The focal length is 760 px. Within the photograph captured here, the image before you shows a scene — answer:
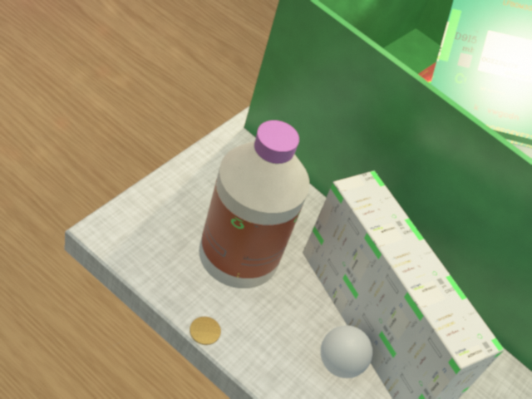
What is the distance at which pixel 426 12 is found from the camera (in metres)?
0.893

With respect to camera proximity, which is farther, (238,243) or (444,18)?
(444,18)

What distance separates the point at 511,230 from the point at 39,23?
1.769m

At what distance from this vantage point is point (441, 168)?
59.8cm

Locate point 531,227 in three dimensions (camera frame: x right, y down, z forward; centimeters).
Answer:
(19.7, 2.1, 56.6)

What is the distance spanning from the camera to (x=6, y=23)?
2045 mm

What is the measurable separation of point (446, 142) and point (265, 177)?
146 millimetres

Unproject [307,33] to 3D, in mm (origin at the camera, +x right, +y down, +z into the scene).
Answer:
(34, -136, 628)

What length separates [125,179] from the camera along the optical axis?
179.3cm

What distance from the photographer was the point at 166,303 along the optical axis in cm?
60.1

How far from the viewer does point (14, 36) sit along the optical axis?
2.020 metres

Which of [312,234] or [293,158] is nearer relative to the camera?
[293,158]

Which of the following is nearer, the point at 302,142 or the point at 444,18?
the point at 302,142

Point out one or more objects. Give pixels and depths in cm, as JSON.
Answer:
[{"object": "ball", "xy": [346, 352], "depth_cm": 56.6}, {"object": "box", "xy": [397, 293], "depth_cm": 55.0}]

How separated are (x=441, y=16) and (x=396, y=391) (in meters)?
0.477

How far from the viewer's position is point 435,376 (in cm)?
53.4

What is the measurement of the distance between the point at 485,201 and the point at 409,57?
1.088ft

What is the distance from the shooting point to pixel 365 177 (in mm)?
600
